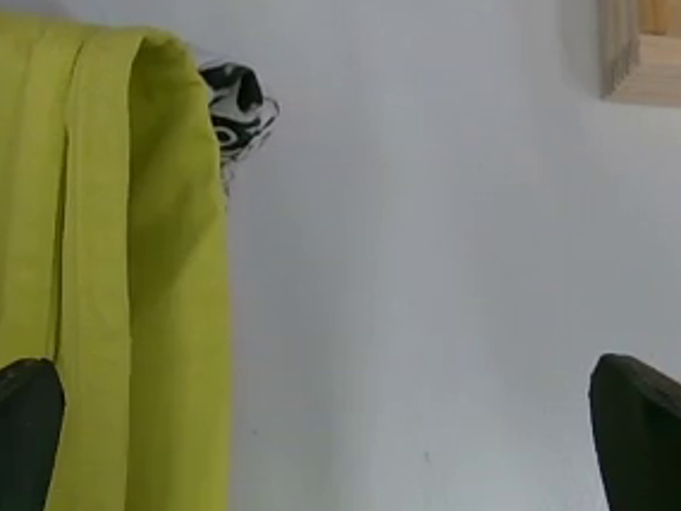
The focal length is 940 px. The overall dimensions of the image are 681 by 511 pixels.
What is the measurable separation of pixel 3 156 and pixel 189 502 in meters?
0.115

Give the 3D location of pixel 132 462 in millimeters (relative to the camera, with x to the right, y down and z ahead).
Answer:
(-62, 62, 276)

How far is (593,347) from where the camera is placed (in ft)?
1.602

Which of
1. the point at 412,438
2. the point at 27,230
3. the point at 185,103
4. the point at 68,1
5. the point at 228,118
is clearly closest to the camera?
the point at 27,230

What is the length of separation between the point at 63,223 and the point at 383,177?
27.5 cm

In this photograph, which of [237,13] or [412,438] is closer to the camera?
[412,438]

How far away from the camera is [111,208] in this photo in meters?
0.238

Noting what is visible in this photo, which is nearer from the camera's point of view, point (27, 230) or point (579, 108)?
point (27, 230)

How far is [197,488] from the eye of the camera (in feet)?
0.918

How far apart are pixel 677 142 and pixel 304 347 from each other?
0.785ft

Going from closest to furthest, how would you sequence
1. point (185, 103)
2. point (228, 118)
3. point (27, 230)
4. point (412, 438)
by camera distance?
1. point (27, 230)
2. point (185, 103)
3. point (228, 118)
4. point (412, 438)

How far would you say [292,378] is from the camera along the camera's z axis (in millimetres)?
467

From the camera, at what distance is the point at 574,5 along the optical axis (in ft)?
1.772

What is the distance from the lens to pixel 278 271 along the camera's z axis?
48.0cm

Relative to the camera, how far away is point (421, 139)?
19.99 inches

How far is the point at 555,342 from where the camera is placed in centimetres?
48.7

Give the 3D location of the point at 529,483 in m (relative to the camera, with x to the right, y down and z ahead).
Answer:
(0.094, 0.114, 0.466)

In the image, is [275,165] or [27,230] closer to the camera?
[27,230]

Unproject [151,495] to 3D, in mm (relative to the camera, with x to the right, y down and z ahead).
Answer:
(-57, 72, 277)

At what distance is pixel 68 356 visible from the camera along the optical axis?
0.246 meters

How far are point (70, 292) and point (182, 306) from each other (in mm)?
41

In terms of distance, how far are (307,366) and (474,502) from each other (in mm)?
106

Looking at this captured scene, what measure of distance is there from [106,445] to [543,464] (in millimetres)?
281
